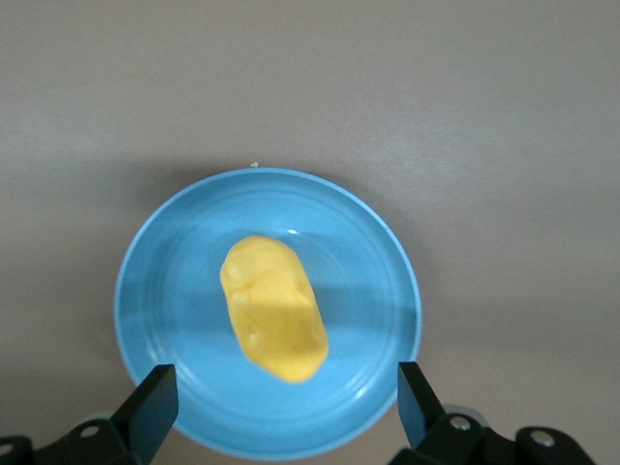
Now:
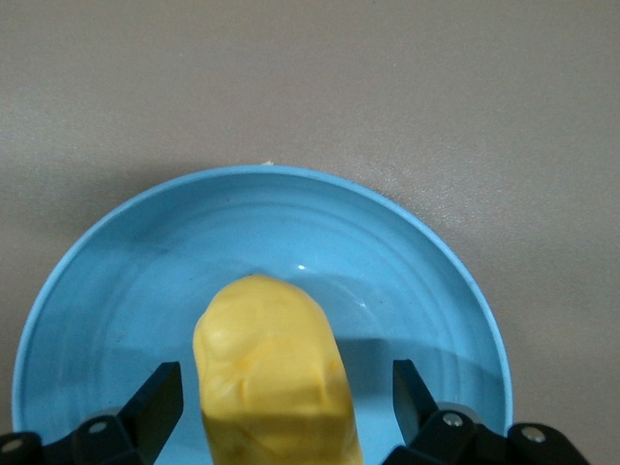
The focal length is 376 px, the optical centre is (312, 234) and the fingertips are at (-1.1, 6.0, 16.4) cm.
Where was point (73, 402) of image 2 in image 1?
[148, 318]
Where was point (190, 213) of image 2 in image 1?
[208, 201]
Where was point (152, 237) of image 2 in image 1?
[186, 219]
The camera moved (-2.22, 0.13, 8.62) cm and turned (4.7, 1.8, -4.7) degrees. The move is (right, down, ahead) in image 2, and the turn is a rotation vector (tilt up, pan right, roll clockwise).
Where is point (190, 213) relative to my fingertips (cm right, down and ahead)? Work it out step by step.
Match in image 1: (208, 201)
Lens distortion: small, but the shift is too small to rely on once the turn is undone
Depth by eye: about 14.8 cm
Right of the camera = (x - centre x) * depth / focal length = (190 - 312) * 14.8 / 376 = -4.8 cm
Down from the camera = (y - centre y) * depth / focal length = (213 - 234) * 14.8 / 376 = -0.8 cm
Offset = (right, down, depth) - fingertips = (-4.8, -0.8, 14.8) - (-1.1, 6.0, 16.4) = (-3.7, -6.8, -1.6) cm
Between the fingers? no
